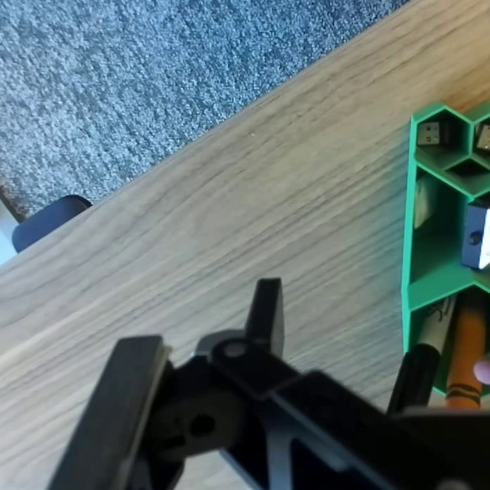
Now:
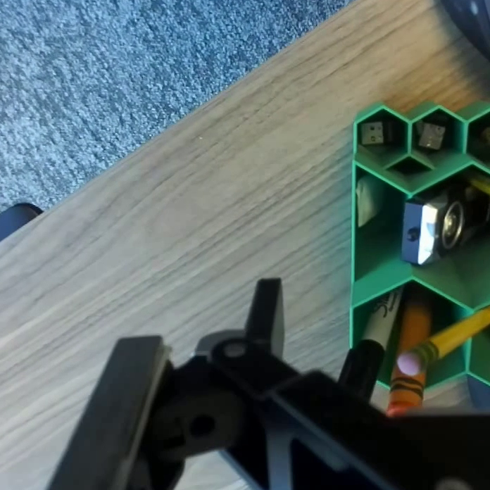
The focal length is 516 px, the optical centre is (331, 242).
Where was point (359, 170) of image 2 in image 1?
[419, 170]
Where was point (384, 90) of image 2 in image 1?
[441, 90]
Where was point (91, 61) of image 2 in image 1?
[128, 56]
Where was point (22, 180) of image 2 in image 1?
[57, 172]
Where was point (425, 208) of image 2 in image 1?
[489, 211]
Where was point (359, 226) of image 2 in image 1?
[415, 227]
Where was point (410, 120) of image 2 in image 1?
[472, 121]
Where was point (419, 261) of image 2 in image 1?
[480, 266]
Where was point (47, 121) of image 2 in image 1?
[83, 114]
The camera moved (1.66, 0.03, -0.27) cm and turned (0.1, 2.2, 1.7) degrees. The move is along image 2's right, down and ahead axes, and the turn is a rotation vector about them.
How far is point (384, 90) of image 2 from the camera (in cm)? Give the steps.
In image 1: (441, 90)
Lens distortion: small
With the camera's turn undone = (441, 90) rotated by (-0.1, -2.2, -1.7) degrees = (416, 89)
Shift in x = 416 − 384 = 32 px
Pixels from centre = 416 − 331 = 85 px
Depth = (focal length × move right − pixels from centre × move ahead) ÷ shift = (516 × 1.66 − 85 × (-0.27)) ÷ 32 = (856.56 − (-22.95)) ÷ 32 = 879.51 ÷ 32 = 27.5 cm
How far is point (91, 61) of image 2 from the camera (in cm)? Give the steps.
In image 1: (128, 56)
Lens distortion: small
With the camera's turn undone = (128, 56) rotated by (-0.1, -2.2, -1.7) degrees = (99, 60)
Shift in x = 99 − 91 = 8 px, too small to triangulate
Estimated depth ≈ 102.3 cm
